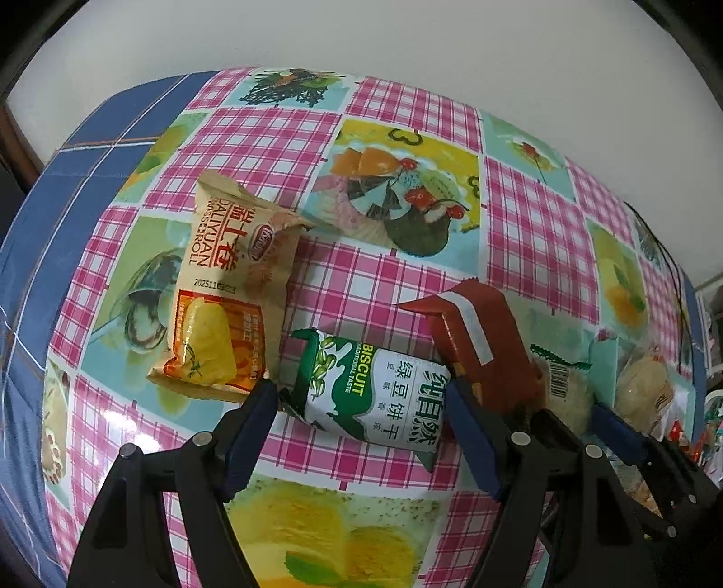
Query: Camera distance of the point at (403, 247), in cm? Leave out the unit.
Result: 16
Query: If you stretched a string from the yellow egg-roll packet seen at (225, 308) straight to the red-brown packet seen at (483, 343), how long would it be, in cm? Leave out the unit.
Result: 12
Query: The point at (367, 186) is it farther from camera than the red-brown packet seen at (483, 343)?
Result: Yes.
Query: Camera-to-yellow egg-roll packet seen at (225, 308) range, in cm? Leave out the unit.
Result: 11
